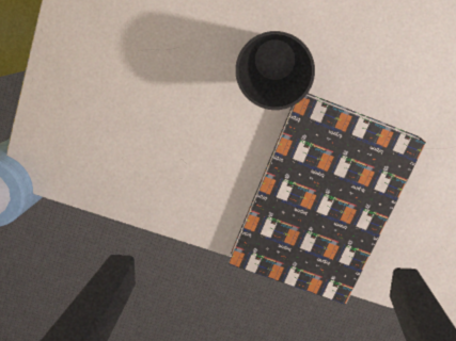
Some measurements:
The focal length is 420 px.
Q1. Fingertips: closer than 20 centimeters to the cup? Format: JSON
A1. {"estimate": false}

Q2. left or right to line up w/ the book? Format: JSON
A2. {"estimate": "right"}

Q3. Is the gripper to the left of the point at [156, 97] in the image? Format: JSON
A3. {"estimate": false}

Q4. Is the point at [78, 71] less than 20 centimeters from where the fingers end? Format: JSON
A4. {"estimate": false}

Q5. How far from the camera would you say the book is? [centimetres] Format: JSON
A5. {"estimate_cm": 49.2}

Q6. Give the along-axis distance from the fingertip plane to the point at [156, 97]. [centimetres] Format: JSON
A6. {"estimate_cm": 38.3}

